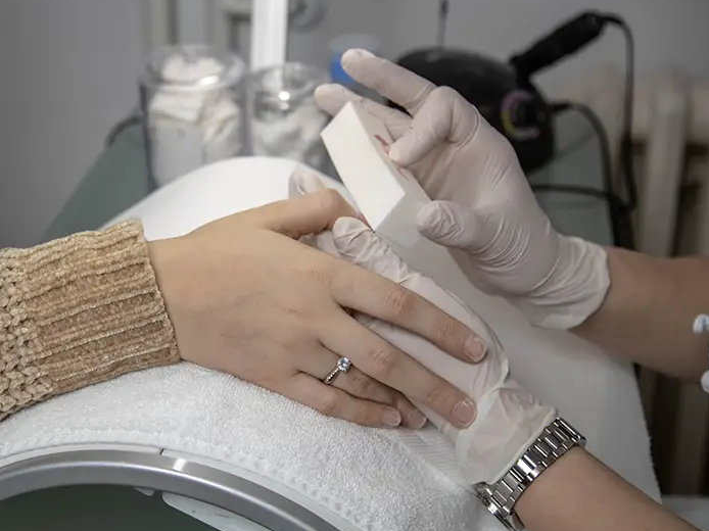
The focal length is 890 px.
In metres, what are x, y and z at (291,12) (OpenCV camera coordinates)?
(-0.10, -0.40, 1.39)

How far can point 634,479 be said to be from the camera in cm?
79

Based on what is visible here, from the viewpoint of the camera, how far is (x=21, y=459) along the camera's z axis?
567mm

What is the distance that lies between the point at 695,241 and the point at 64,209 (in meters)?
0.96

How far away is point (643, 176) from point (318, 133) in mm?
560

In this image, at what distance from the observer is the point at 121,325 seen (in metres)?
0.64

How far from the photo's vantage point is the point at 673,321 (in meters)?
0.89

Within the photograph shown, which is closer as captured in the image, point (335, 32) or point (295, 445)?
point (295, 445)

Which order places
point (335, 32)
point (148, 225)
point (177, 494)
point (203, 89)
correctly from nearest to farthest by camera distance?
1. point (177, 494)
2. point (148, 225)
3. point (203, 89)
4. point (335, 32)

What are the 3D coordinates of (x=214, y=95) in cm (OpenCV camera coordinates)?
(-17, -21, 108)

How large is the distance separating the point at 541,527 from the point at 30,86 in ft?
4.19

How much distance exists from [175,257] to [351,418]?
0.58ft

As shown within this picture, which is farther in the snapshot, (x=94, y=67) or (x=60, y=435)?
(x=94, y=67)

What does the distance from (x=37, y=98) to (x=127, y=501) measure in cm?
115

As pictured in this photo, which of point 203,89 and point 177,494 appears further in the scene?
point 203,89

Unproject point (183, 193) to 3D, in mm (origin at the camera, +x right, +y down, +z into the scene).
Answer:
(-171, -72, 886)

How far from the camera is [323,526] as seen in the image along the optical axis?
542 mm

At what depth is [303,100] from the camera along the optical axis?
3.58 ft

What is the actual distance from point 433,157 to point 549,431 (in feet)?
0.87

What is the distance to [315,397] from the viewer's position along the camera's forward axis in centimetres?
63

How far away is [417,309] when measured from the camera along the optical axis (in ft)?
2.13

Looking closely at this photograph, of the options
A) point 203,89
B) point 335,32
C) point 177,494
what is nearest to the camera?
point 177,494

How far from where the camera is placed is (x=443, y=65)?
1174 mm
